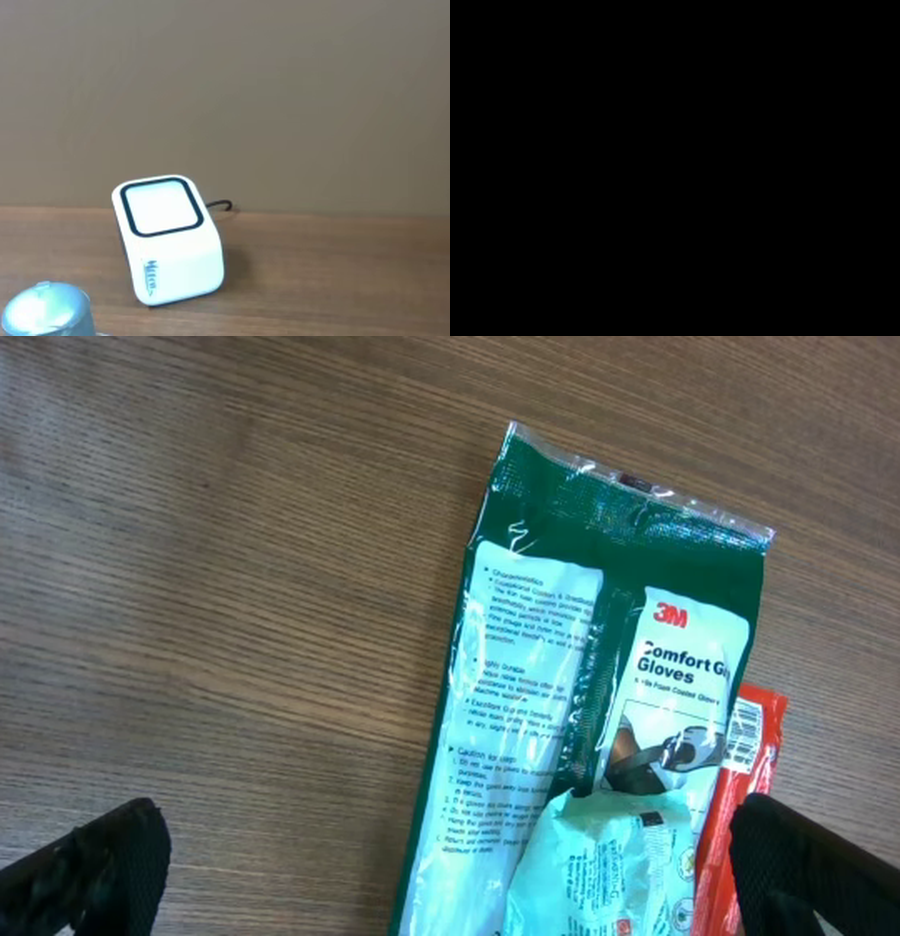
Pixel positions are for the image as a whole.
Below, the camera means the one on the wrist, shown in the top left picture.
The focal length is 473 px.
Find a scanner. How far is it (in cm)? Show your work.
Pixel: (164, 238)
Endpoints: (124, 248), (215, 226)
Span in pixels = sqrt((215 - 124)^2 + (248 - 226)^2) = 94 px
Physical span: about 8.9 cm
Depth = focal length * physical span / span in pixels = 473 * 8.9 / 94 = 44.8 cm
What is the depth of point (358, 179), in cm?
59.8
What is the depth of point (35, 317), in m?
0.169
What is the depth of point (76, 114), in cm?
62.0
